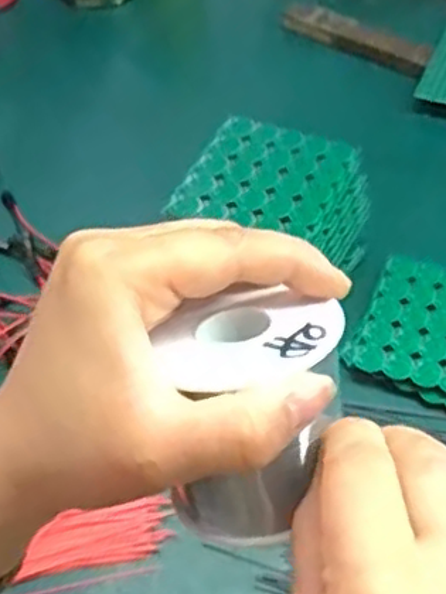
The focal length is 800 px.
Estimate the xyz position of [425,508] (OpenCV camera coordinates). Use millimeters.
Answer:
(50, 52, 192)

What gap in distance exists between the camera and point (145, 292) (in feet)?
0.764

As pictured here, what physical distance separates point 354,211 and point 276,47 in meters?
0.325

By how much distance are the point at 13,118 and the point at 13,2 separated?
0.477 feet

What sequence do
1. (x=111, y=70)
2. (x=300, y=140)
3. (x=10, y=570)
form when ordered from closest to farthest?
(x=10, y=570)
(x=300, y=140)
(x=111, y=70)

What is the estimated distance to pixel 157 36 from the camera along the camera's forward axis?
871mm

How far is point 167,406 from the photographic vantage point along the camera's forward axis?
221 millimetres

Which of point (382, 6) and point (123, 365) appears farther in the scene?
point (382, 6)

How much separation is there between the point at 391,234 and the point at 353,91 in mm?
197

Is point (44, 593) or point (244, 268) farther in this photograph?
point (44, 593)

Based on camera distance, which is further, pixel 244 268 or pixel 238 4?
pixel 238 4

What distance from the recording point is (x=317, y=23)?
0.800 m

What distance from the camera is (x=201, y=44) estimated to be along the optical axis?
85.9 centimetres

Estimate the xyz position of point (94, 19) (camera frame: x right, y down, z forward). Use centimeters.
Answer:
(-13.1, -28.1, 87.3)

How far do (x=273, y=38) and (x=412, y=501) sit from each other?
714 mm

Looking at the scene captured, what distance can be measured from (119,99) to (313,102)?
197 mm

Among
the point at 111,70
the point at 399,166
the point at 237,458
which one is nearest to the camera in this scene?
the point at 237,458

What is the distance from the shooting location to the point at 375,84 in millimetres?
745

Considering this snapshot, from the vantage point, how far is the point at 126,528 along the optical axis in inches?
17.74

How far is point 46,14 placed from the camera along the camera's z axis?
2.871 feet

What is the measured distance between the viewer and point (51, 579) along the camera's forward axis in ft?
1.420

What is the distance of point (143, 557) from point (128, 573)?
12mm

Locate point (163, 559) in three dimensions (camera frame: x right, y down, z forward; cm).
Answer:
(-3.4, 14.7, 44.0)
